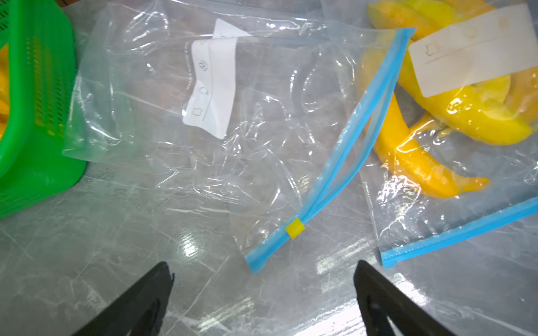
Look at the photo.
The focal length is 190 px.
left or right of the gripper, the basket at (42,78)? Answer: left
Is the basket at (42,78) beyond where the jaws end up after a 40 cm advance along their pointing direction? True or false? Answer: false
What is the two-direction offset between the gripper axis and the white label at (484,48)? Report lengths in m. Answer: right 0.187 m / up 0.099 m
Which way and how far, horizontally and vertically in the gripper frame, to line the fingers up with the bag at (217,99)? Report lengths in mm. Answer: left 53 mm / up 52 mm
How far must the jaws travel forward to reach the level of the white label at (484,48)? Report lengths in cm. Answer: roughly 12.1 cm
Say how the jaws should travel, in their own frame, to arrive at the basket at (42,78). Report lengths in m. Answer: left 0.249 m / up 0.074 m / forward 0.167 m
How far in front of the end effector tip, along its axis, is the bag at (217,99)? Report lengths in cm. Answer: roughly 16.5 cm
